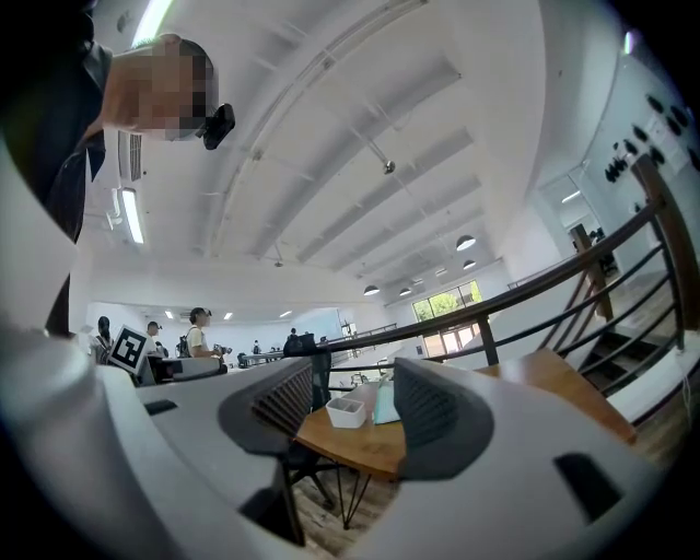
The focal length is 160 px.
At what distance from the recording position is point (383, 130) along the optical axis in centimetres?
197.2

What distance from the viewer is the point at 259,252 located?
4.250 m

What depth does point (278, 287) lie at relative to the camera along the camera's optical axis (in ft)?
16.283

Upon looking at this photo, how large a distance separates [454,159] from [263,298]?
6118 mm

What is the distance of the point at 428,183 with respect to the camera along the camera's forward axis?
11.341 ft

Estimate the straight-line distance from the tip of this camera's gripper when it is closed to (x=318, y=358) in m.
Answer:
1.338

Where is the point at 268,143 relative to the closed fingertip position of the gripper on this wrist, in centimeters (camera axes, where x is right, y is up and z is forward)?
(-106.8, 181.9, 161.5)

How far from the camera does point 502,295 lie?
0.668 meters

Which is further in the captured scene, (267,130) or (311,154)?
(311,154)

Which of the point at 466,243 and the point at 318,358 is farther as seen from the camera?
the point at 466,243

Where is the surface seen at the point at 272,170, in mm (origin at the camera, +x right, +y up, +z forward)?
(-1277, 1778, 2345)

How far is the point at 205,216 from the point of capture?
2.484 m

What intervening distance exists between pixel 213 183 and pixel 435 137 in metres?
4.001

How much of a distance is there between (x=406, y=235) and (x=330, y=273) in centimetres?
309.7

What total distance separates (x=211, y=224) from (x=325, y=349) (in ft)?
11.095

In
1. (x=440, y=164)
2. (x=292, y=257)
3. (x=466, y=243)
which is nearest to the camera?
(x=440, y=164)

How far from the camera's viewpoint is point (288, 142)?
6.611ft

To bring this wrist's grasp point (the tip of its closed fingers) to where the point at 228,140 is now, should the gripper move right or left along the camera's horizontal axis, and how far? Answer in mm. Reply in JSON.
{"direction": "left", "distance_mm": 1594}

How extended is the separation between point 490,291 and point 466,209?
3021 mm

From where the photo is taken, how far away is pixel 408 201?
4.007 m

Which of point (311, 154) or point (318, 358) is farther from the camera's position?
point (311, 154)

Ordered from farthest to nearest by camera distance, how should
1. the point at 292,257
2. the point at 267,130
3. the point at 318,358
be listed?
the point at 292,257, the point at 267,130, the point at 318,358

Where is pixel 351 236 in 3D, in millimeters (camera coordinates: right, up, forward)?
(80, 1224, 5056)

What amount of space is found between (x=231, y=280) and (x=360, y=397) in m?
4.679

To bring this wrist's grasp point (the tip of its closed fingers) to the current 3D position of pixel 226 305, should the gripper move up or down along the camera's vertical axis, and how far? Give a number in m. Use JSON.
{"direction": "down", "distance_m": 0.755}

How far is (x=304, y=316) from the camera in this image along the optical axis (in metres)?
5.813

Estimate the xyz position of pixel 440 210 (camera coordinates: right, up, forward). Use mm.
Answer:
(2628, 1888, 4221)
